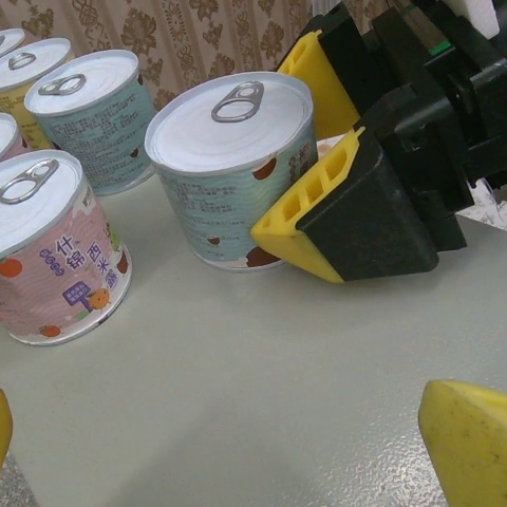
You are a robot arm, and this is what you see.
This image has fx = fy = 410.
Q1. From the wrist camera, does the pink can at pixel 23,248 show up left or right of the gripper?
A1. Left.

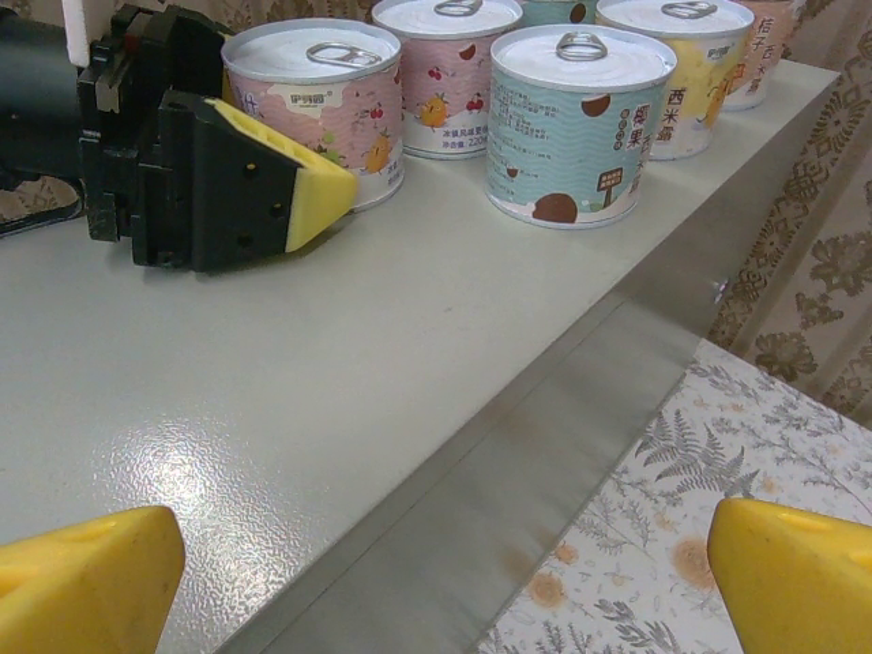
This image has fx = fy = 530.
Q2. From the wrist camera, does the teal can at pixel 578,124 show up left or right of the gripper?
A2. Right.

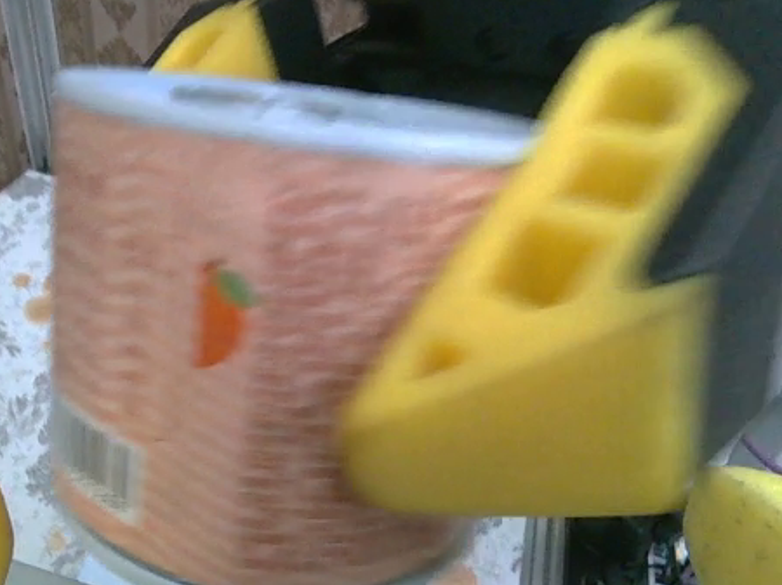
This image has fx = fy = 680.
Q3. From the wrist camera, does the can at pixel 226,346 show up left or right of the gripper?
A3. Left.

